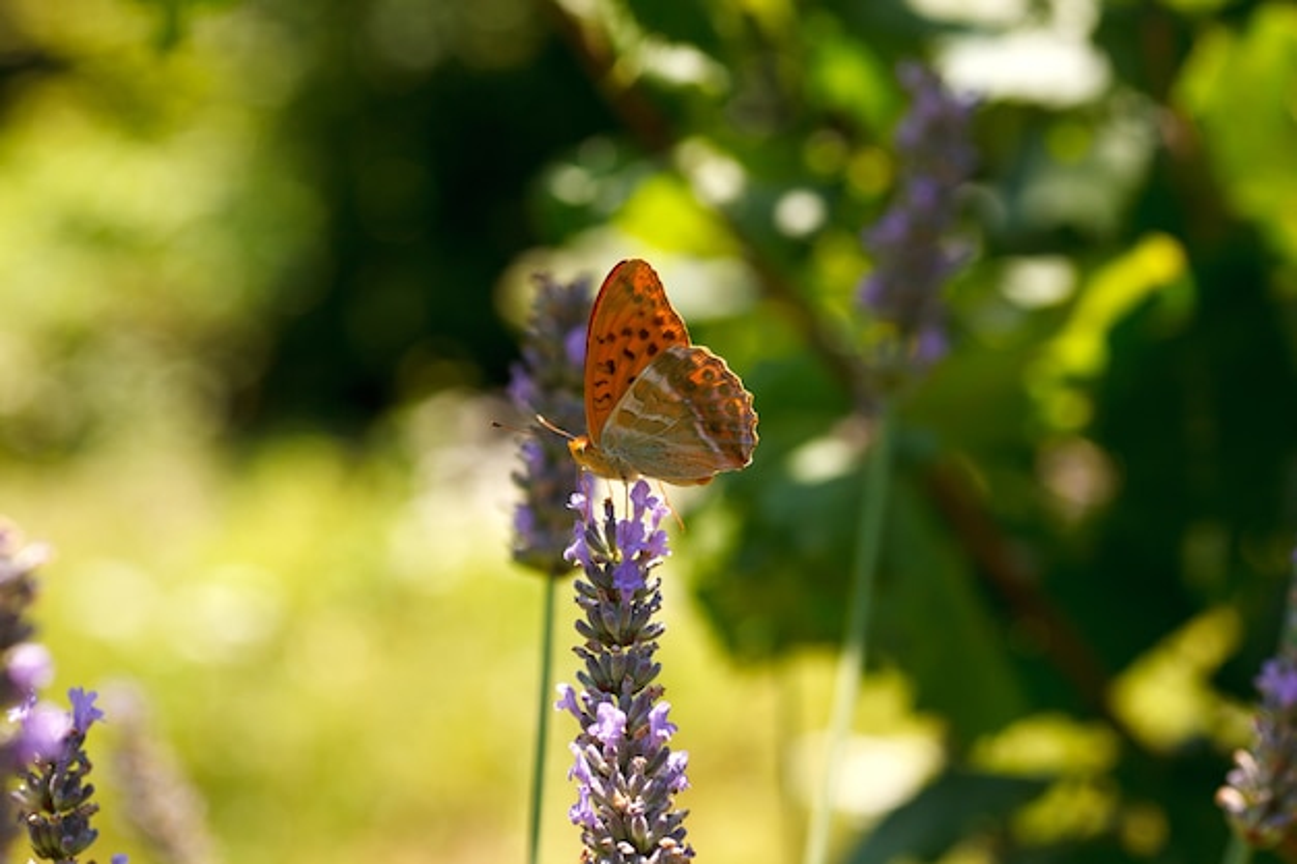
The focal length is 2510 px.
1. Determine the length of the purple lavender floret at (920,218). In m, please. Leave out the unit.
0.062
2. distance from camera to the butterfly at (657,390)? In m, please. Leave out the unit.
0.470
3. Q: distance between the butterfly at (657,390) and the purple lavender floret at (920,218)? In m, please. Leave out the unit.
0.101
